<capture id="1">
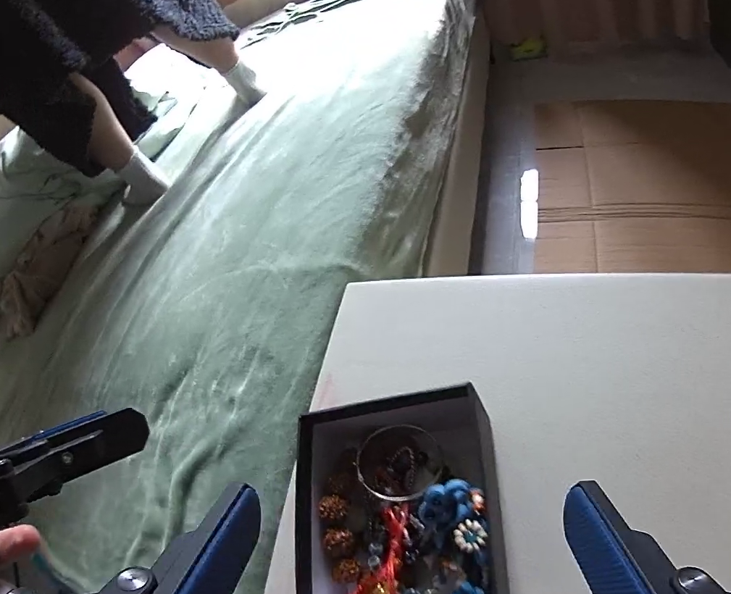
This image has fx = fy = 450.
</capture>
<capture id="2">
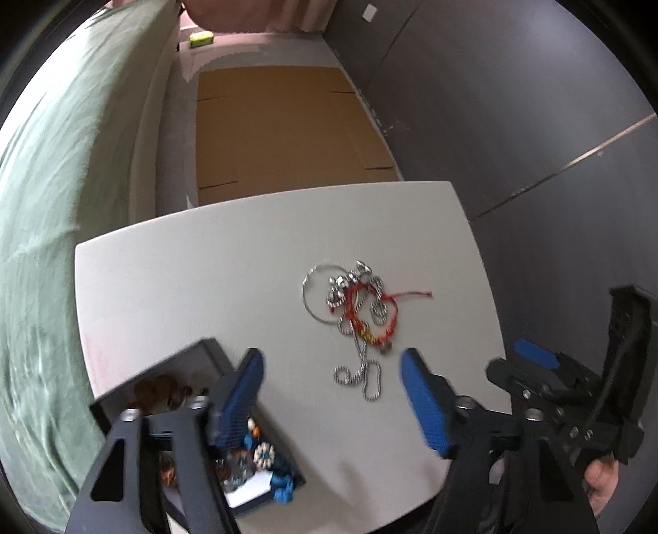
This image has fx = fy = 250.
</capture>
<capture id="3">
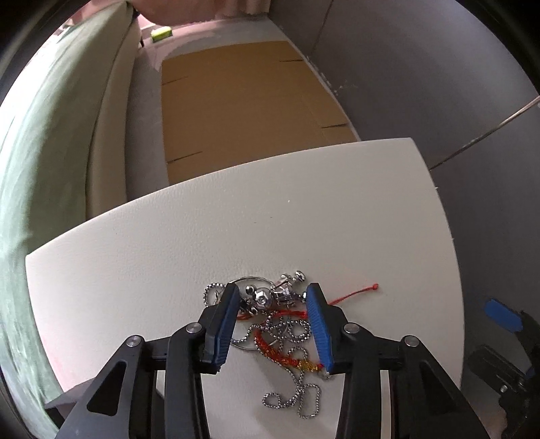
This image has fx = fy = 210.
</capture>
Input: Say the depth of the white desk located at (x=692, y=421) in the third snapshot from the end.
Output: 20.3 cm
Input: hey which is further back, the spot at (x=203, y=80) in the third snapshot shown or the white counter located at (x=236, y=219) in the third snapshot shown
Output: the spot at (x=203, y=80) in the third snapshot shown
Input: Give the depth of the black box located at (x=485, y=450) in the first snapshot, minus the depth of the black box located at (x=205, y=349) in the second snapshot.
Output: 9.0 cm
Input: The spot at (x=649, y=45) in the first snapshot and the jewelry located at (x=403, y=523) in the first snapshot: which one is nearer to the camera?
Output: the jewelry located at (x=403, y=523) in the first snapshot
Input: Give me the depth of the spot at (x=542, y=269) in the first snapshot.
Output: 82.8 cm
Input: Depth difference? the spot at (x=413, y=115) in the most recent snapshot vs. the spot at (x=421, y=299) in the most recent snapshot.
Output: 27.0 cm
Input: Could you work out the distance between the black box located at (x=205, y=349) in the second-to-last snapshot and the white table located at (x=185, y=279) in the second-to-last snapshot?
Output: 8.2 cm
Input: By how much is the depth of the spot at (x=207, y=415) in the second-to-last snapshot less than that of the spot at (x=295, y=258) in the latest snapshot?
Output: 6.4 cm
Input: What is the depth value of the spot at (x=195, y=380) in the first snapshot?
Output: 40.5 cm
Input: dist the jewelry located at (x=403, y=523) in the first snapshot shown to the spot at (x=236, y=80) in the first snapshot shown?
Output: 92.1 cm
